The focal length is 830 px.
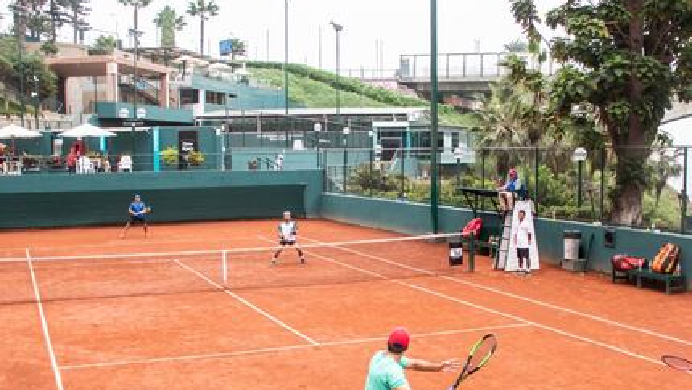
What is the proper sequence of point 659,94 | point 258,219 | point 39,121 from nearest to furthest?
point 659,94
point 258,219
point 39,121

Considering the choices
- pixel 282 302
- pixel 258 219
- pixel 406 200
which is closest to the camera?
pixel 282 302

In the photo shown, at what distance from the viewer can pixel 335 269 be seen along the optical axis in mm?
23435

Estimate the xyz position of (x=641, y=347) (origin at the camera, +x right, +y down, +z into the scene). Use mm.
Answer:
(5055, 2602, 13835)

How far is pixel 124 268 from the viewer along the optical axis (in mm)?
24125

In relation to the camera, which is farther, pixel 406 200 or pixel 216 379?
pixel 406 200

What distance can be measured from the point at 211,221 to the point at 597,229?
22.3 meters

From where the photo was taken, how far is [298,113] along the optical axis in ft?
253

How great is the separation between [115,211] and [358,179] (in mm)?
11466

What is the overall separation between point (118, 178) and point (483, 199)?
18931 mm

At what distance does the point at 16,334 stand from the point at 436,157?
17.0 meters

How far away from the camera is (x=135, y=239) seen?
32.4 metres

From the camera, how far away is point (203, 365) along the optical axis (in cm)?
1305

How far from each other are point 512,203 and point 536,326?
23.7ft

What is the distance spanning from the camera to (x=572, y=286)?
66.6 ft

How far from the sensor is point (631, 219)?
80.9 ft

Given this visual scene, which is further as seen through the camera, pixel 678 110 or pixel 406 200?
pixel 678 110

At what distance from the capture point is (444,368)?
7.30m

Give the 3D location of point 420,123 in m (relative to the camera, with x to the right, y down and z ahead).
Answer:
(6.14, -5.86, 67.65)

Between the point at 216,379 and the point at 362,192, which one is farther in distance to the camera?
the point at 362,192

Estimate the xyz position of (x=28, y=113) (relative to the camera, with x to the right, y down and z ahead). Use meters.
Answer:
(-28.30, -7.21, 75.46)

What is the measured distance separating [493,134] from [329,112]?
36734 millimetres

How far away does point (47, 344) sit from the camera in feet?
47.9
